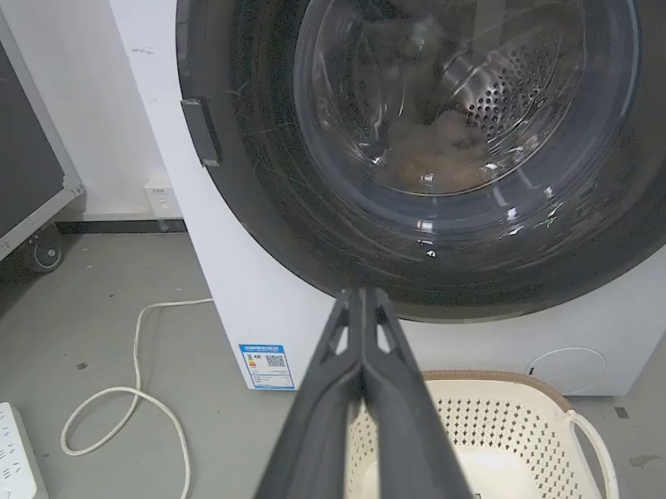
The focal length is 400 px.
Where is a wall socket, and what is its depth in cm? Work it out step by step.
Pixel: (158, 191)
Opposite edges: (155, 180), (169, 218)
Span in the image = √((169 - 155)² + (218 - 180)²) = 40 px
True span ≈ 10.2 cm
Depth = focal length × true span / span in the image = 400 × 10.2 / 40 = 102.0 cm
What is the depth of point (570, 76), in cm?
37.8
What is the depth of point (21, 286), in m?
0.97
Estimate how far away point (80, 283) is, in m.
0.96
